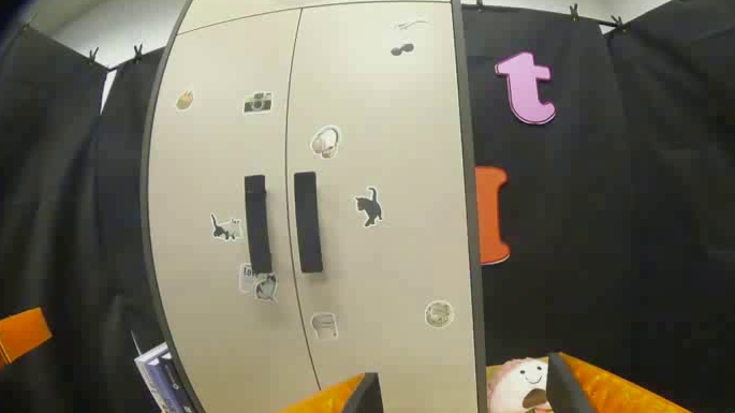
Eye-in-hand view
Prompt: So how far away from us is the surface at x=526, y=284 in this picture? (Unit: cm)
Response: 103.0 centimeters.

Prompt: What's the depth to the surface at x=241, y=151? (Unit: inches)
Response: 20.1 inches.

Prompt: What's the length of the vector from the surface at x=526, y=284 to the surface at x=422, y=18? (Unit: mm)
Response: 963 millimeters.

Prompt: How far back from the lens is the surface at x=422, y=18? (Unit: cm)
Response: 50.4 centimeters.

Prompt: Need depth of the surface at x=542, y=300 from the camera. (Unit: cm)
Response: 102.6 centimeters.

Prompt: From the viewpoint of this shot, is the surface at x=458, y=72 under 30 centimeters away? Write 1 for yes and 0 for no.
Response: 0

